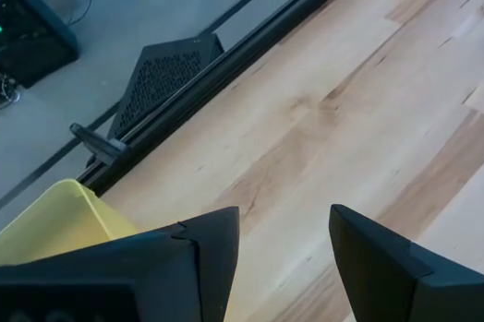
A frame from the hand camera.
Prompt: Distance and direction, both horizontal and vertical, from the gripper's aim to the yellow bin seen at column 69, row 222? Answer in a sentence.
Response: For the TCP to aim directly at the yellow bin seen at column 69, row 222, the required in-plane correction is 16.9cm to the left and 7.5cm down.

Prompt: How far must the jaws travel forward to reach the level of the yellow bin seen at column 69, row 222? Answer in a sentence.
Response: Measured along the approach axis, the fingertips are short of the yellow bin seen at column 69, row 222 by 12.5cm.

